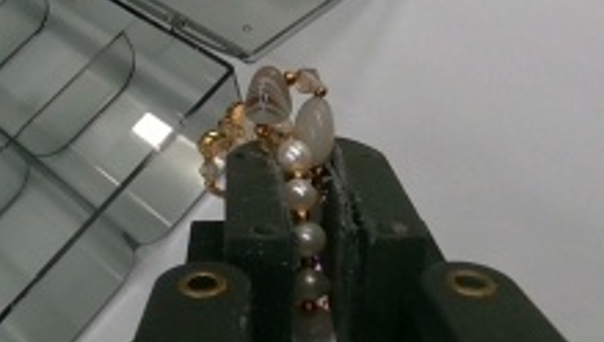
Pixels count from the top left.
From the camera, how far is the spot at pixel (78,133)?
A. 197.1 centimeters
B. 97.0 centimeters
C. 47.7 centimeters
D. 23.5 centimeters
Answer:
D
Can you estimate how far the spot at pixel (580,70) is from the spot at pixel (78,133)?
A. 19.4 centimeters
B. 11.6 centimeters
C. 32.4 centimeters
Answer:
A
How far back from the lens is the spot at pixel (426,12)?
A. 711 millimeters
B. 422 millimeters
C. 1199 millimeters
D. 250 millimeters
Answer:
D
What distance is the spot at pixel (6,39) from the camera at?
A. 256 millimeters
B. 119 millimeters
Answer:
A
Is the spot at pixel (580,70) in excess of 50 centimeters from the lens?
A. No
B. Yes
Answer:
A
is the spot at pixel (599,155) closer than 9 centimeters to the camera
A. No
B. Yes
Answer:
A
